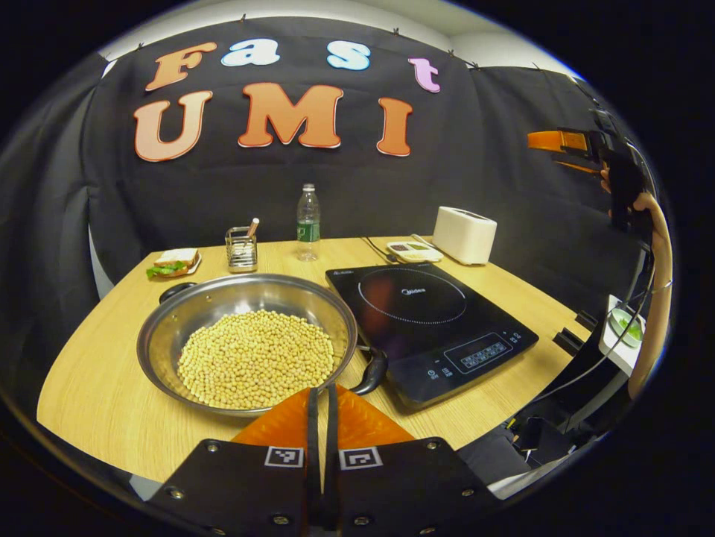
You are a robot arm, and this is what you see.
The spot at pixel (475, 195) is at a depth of 104.3 cm.
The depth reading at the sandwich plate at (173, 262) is 46.4 cm.
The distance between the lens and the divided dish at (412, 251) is 72.9 cm.
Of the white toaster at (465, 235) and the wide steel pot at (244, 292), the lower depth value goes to the wide steel pot.
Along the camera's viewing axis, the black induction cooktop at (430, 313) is 36.7 cm out.
